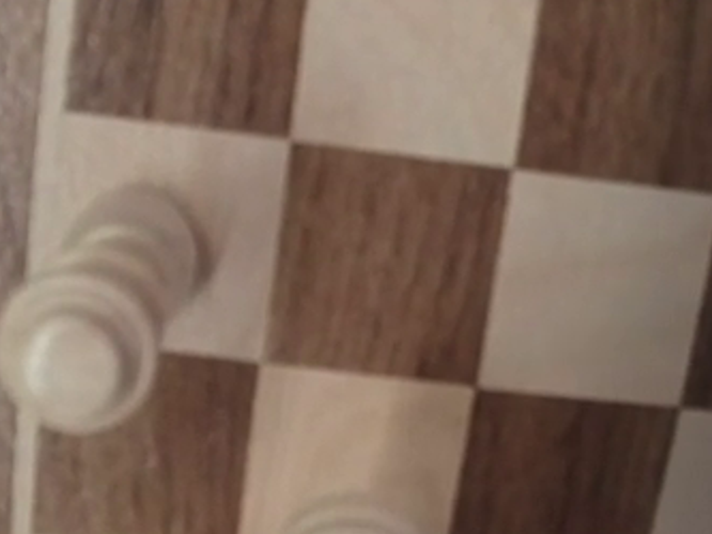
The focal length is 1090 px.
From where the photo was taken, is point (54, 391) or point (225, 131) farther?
point (225, 131)

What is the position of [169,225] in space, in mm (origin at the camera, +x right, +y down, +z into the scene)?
(-24, -5, 140)

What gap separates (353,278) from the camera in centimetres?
14.5

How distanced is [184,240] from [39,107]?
0.026m

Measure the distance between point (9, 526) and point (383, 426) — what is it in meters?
0.056

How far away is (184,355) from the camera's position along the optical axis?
0.146 meters

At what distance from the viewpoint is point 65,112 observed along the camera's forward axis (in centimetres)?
13.8

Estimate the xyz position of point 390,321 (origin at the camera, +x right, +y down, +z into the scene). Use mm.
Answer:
(5, 7, 147)

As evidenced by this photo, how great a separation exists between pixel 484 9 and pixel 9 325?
0.242 ft

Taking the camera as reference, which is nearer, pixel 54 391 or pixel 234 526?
pixel 54 391

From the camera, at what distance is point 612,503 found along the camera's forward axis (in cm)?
15.5

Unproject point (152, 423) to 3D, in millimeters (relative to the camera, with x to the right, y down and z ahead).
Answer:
(-28, 22, 148)

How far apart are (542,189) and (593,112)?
0.012 meters

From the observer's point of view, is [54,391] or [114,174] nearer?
[54,391]

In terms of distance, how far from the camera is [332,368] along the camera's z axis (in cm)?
14.8

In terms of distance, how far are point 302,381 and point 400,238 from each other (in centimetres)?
2.4

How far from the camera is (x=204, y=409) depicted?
14.8cm

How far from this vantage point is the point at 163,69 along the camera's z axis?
0.137 meters

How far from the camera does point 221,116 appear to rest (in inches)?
5.47

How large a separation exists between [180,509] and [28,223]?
1.80 inches

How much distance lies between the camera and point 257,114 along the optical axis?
0.457 ft
